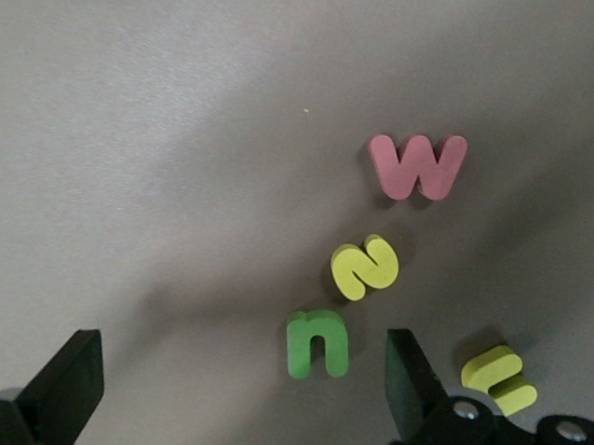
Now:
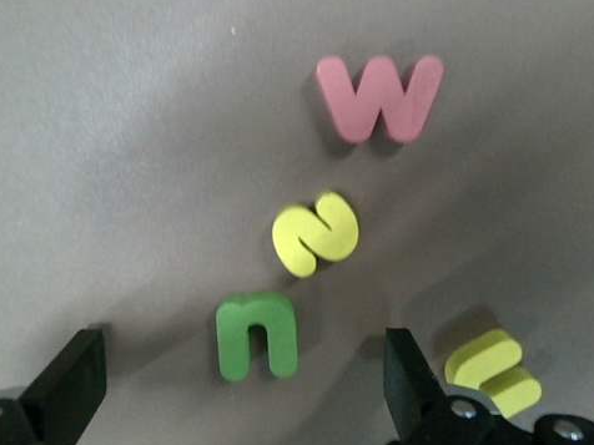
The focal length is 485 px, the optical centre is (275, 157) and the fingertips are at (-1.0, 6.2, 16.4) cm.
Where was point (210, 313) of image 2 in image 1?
[281, 326]
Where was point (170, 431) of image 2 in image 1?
[247, 416]
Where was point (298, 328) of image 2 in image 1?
[349, 340]
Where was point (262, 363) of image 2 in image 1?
[321, 366]
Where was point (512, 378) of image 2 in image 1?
[513, 384]
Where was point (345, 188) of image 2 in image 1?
[388, 234]
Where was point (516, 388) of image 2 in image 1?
[516, 392]
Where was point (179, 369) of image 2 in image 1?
[256, 368]
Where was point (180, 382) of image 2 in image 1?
[257, 378]
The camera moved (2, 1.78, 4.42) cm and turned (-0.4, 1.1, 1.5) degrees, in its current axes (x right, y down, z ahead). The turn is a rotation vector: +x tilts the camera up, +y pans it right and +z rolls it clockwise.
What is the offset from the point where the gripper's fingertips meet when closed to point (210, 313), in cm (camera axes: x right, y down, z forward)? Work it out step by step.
Same point in image 1: (281, 326)
Lens distortion: small
Corrected for the turn = (281, 326) rotated by (0.4, -1.1, -1.5) degrees = (276, 322)
Shift in x = 276 - 210 = 66 px
Pixels from centre = 276 - 275 = 1 px
Depth = (focal length * move right - pixels from centre * move ahead) / shift = (485 * 2 - 1 * 4.42) / 66 = (970 - 4.42) / 66 = 965.58 / 66 = 14.6 cm
Right of the camera = (x - centre x) * depth / focal length = (210 - 275) * 14.6 / 485 = -2.0 cm
Down from the camera = (y - centre y) * depth / focal length = (313 - 157) * 14.6 / 485 = 4.7 cm
From the fingertips = (right, down, depth) - fingertips = (-2.0, 4.7, 14.6) - (-1.0, 6.2, 16.4) = (-1.0, -1.5, -1.8) cm
Would the fingertips close on that exact spot? maybe
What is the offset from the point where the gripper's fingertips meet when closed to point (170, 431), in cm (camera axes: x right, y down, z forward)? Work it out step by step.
Same point in image 1: (247, 416)
Lens distortion: small
Corrected for the turn = (247, 416) rotated by (0.4, -1.1, -1.5) degrees = (245, 413)
Shift in x = 245 - 170 = 75 px
Pixels from centre = 245 - 275 = -30 px
Depth = (focal length * move right - pixels from centre * move ahead) / shift = (485 * 2 - (-30) * 4.42) / 75 = (970 - (-132.6)) / 75 = 1102.6 / 75 = 14.7 cm
Right of the camera = (x - centre x) * depth / focal length = (170 - 275) * 14.7 / 485 = -3.2 cm
Down from the camera = (y - centre y) * depth / focal length = (431 - 157) * 14.7 / 485 = 8.3 cm
From the fingertips = (right, down, depth) - fingertips = (-3.2, 8.3, 14.7) - (-1.0, 6.2, 16.4) = (-2.2, 2.1, -1.7) cm
Would the fingertips close on that exact spot? no
